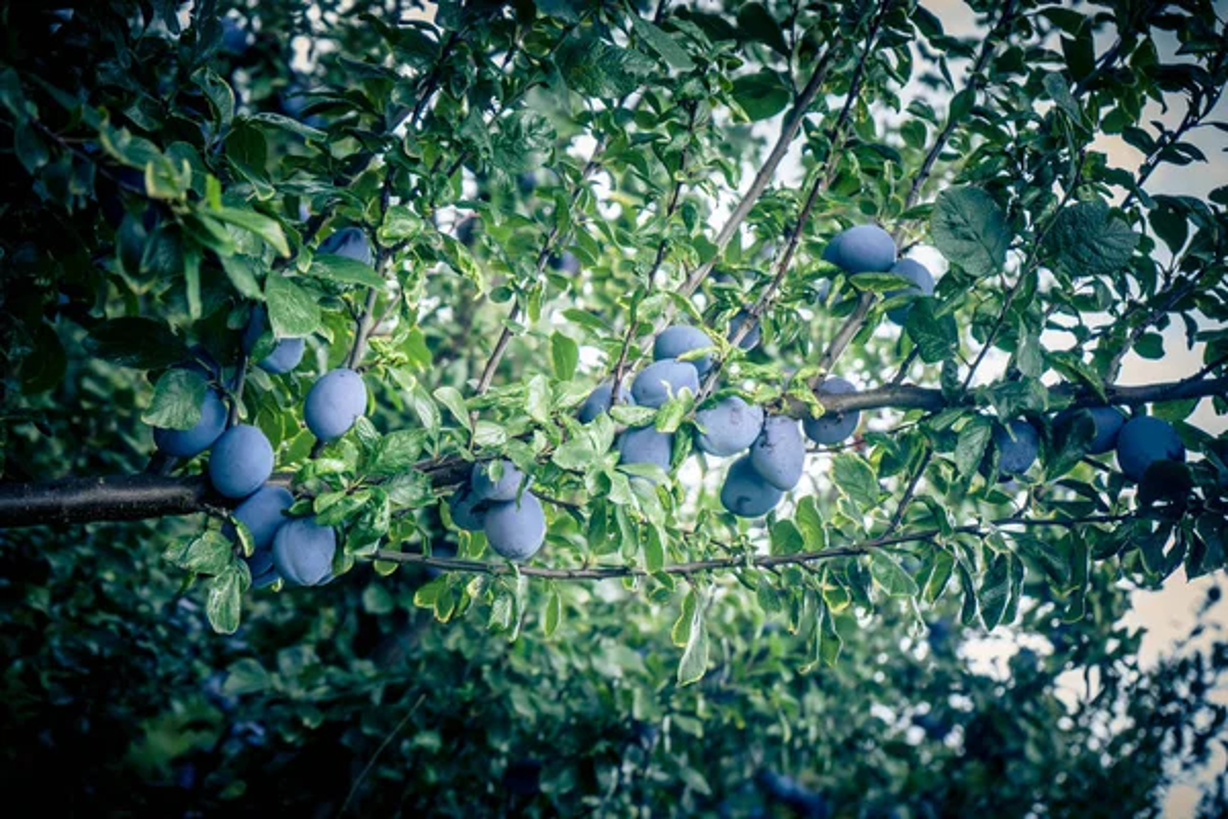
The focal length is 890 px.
Operator: How far away from the viewer does the green leaf at pixel (136, 342) sit (m)?
Robot: 0.474 metres.
Operator: what is distance of the plum at pixel (1102, 426) to the camera
Answer in m.
Robot: 0.535 metres.
Operator: Point (244, 482) is how far from the camera (m)?
Robot: 0.486 metres.
